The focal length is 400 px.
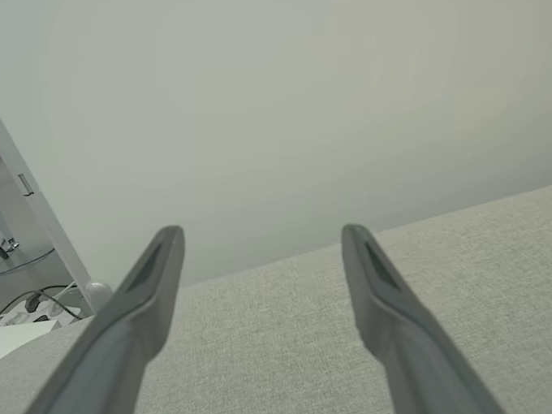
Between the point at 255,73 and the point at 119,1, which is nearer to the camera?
the point at 119,1

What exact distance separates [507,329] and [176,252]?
0.267 m

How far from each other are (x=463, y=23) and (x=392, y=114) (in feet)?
0.461

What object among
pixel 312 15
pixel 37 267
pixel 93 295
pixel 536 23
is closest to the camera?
pixel 312 15

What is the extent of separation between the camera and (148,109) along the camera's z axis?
526mm

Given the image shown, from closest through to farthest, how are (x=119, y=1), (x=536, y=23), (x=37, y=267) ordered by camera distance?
(x=119, y=1) → (x=536, y=23) → (x=37, y=267)

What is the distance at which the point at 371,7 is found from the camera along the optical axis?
504mm

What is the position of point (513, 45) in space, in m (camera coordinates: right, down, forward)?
(0.321, -0.218, 0.554)

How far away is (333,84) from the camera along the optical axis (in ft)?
1.788

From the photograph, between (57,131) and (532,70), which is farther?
(532,70)

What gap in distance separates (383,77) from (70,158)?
452 millimetres

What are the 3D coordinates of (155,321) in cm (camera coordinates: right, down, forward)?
(-2.5, 2.4, 8.0)

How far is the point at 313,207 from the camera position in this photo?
0.637 m

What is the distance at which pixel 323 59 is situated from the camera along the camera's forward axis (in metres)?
0.527

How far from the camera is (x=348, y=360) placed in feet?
0.918

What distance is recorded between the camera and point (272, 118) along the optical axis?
21.89 inches

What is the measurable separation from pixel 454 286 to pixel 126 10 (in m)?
0.463

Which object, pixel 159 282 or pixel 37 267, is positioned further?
pixel 37 267

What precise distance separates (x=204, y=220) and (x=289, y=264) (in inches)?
9.67

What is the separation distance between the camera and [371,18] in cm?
51.0

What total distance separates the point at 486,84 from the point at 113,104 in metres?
0.518

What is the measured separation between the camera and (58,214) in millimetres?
585

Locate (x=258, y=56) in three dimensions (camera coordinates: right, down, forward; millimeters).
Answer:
(-23, -195, 513)
